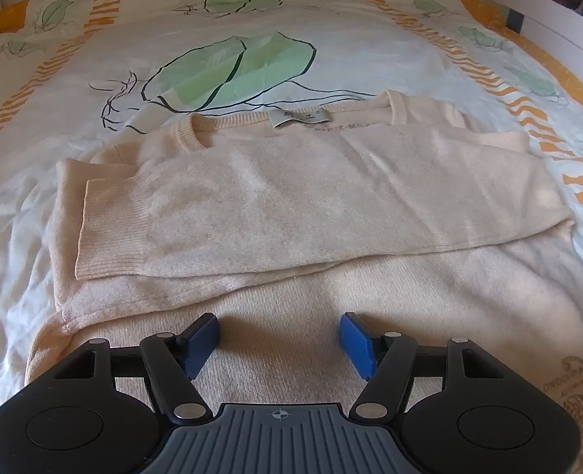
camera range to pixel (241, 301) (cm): 15
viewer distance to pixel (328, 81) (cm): 31
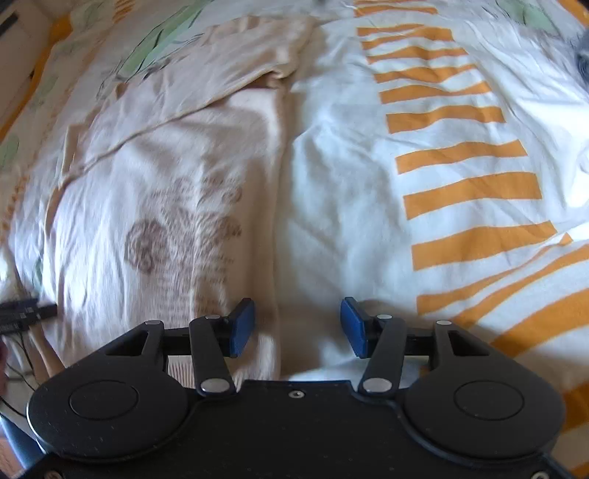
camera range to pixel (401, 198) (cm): 16
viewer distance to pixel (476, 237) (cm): 13
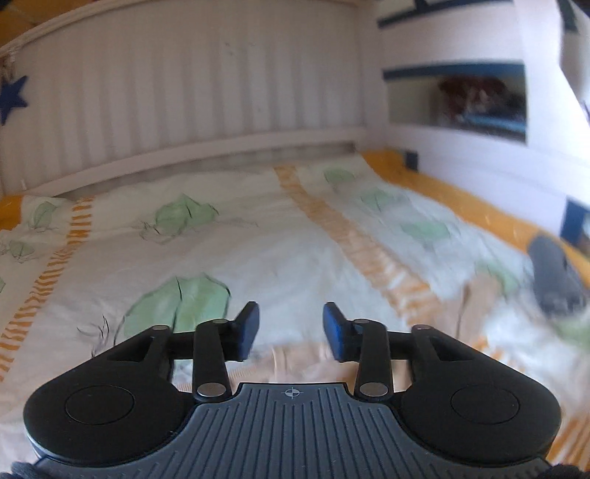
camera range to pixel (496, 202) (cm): 71
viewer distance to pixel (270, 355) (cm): 34
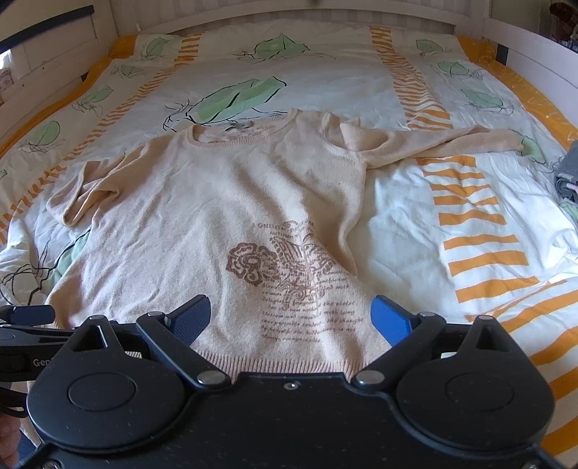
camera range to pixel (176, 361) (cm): 6
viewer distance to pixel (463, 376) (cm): 5
